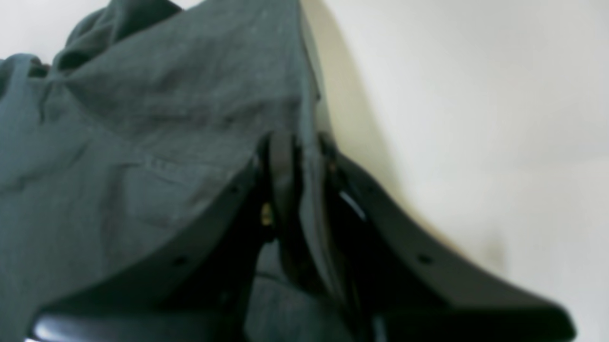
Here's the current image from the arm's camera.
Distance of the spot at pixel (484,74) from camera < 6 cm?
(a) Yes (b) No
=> b
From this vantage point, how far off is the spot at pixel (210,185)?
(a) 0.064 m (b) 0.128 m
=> b
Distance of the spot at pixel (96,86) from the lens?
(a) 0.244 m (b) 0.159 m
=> b
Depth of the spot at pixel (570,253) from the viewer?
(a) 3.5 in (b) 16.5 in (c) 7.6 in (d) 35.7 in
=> a
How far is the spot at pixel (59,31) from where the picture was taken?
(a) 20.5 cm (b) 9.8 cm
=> a
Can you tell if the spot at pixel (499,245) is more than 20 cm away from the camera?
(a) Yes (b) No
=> b
